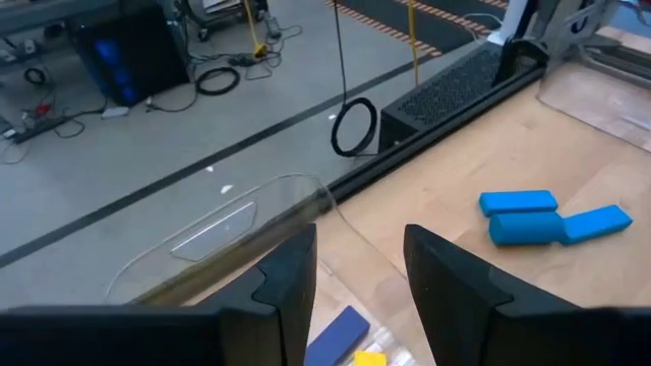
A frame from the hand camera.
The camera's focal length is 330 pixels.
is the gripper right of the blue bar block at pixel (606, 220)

no

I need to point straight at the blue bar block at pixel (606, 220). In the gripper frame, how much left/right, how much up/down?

Move 27.6 centimeters to the right and 9.2 centimeters down.

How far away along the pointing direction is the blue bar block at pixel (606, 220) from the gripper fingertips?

Something like 20.8 centimeters.

